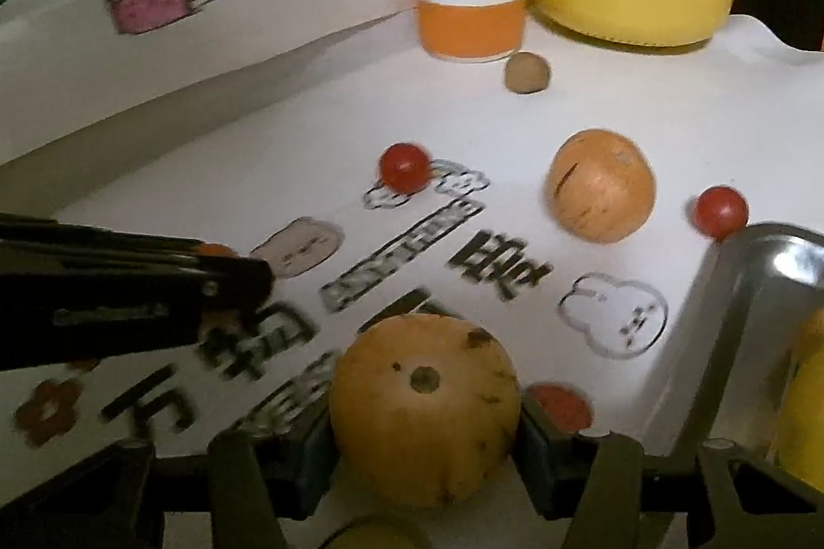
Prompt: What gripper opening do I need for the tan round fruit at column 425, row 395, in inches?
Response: 1.7 in

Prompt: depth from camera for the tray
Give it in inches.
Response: 8.2 in

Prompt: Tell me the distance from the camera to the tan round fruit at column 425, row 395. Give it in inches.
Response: 4.6 in

